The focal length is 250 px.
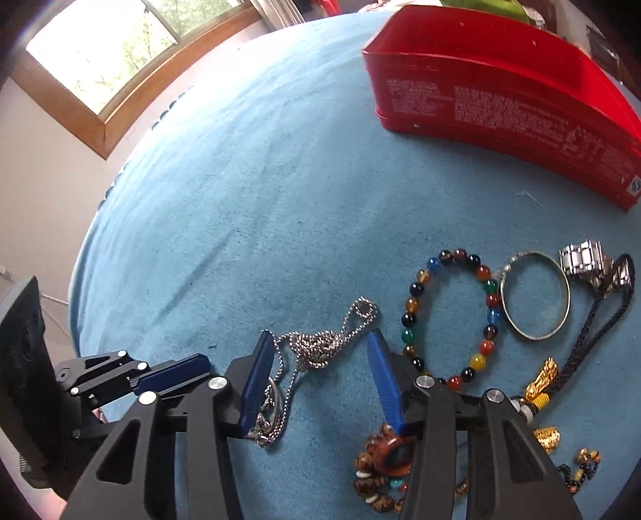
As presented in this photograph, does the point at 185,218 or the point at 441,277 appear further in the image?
the point at 185,218

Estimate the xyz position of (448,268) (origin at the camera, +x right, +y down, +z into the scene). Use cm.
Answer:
(7.0, -0.3, 12.2)

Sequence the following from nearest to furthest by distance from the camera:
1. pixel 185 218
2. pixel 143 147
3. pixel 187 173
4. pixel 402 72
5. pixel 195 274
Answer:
pixel 402 72
pixel 195 274
pixel 185 218
pixel 187 173
pixel 143 147

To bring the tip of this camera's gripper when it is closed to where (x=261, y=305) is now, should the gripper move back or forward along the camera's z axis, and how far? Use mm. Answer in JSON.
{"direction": "forward", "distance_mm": 26}

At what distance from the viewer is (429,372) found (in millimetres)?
109

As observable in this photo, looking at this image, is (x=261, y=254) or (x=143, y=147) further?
(x=143, y=147)

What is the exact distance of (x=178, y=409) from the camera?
6.2 centimetres

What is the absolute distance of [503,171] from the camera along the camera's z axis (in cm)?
12.5

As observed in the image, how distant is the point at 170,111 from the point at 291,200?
54.4cm

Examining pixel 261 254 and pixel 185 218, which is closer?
pixel 261 254

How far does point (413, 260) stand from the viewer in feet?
0.428

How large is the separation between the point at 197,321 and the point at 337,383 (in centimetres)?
11.6

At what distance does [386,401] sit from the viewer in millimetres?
78

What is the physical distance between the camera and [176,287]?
0.627 feet

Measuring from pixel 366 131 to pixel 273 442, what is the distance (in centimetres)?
23.5

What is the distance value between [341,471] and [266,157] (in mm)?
245

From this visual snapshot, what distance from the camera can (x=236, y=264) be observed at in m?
0.172

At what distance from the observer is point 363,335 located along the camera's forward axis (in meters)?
0.128

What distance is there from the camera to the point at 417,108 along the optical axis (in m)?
0.132

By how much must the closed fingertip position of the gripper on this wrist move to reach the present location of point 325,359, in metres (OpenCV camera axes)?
(0.002, 0.011, 0.000)

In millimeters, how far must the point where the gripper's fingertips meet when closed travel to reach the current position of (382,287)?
44

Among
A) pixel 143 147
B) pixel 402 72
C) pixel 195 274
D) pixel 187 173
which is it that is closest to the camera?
pixel 402 72

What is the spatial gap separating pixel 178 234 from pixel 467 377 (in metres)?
0.259

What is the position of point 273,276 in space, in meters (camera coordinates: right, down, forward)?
(-0.031, 0.002, 0.158)

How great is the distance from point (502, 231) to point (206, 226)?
0.225 metres

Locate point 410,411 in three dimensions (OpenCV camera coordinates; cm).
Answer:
(2.8, 4.3, 6.5)

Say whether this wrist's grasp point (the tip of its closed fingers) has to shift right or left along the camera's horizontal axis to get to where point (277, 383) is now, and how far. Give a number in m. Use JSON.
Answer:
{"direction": "left", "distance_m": 0.026}
